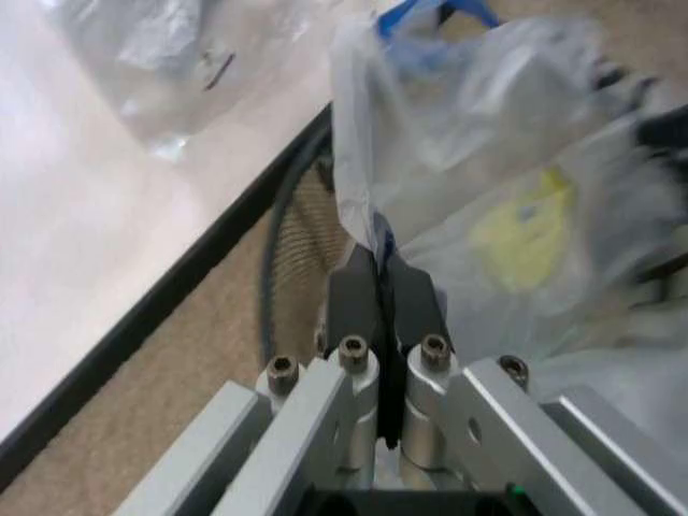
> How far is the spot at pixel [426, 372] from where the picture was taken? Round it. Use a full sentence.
The spot at pixel [426, 372] is at a depth of 9 centimetres.
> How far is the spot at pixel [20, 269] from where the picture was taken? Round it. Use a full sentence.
The spot at pixel [20, 269] is at a depth of 36 centimetres.
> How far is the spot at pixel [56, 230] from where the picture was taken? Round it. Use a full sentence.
The spot at pixel [56, 230] is at a depth of 36 centimetres.
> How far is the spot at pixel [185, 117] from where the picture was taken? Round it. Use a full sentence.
The spot at pixel [185, 117] is at a depth of 33 centimetres.
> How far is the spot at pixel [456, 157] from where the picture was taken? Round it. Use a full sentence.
The spot at pixel [456, 157] is at a depth of 18 centimetres.
